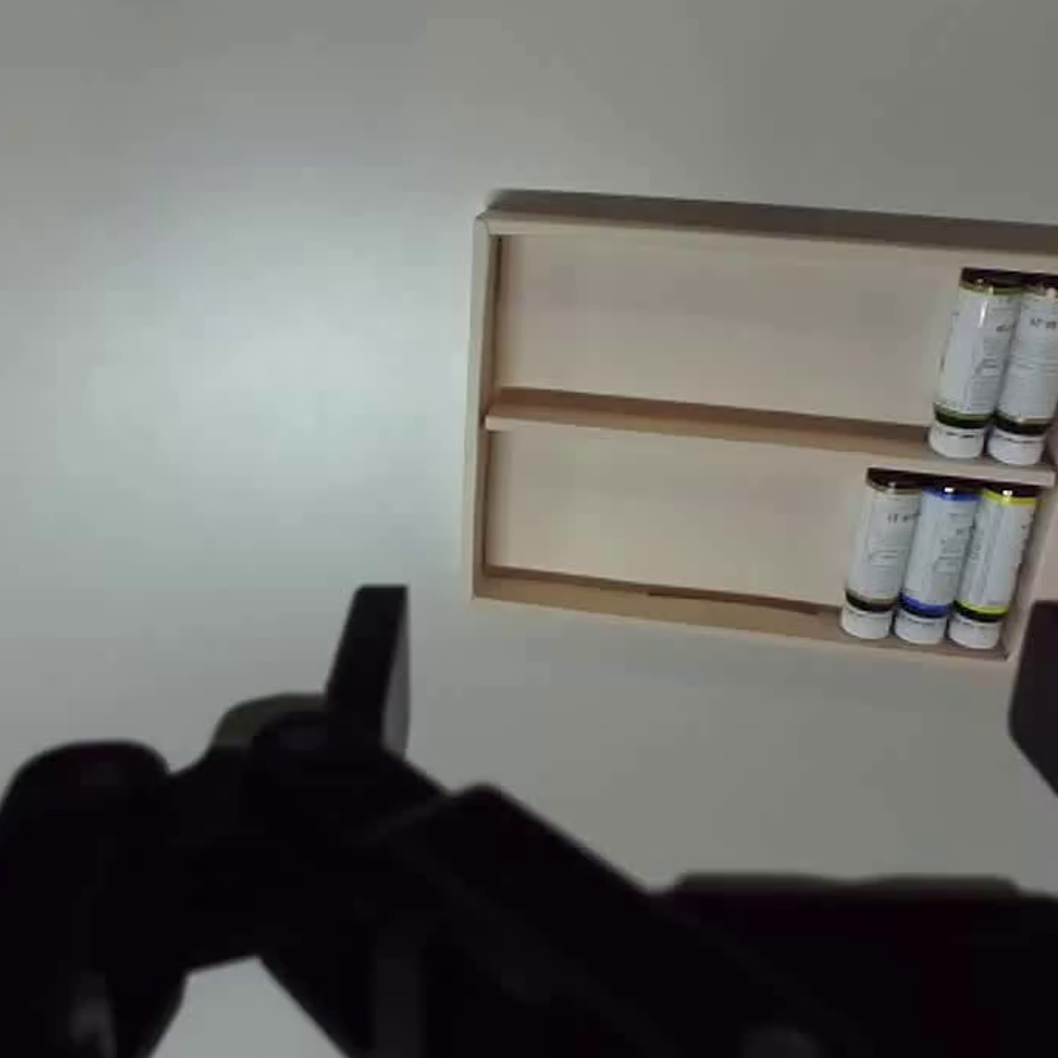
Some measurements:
The span of the trio seen at (939, 560) from edge to edge is 7.1 centimeters.
The distance from the camera to the trio seen at (939, 560) comes out to 50.2 centimeters.
